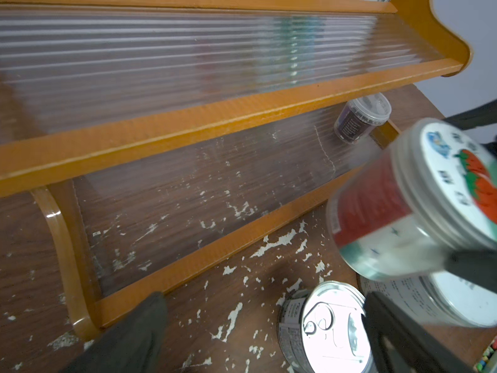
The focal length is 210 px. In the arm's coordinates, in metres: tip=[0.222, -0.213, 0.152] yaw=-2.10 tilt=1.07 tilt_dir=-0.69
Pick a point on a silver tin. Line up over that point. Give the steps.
Silver tin: at (326, 329)
Spot straight below the gripper: (224, 316)
Offset right in the image ≈ 0.078 m
Offset up in the image ≈ -0.010 m
Image right, in the arm's axes = (cos(yaw), sin(yaw)) = (cos(-2.10), sin(-2.10)) = (-0.505, -0.863)
Image up, in the arm's axes = (-sin(yaw), cos(yaw)) = (0.863, -0.505)
Move = offset right · image right + offset up · image up = 0.078 · (-0.505, -0.863) + (-0.010) · (0.863, -0.505) = (-0.048, -0.062) m
Target = tip + move = (0.222, -0.213) + (-0.048, -0.062) = (0.174, -0.275) m
Length of the move = √((-0.048)² + (-0.062)²) = 0.078 m
Lined up to begin with (within 0.02 m)? 0.078 ≥ 0.02, so no
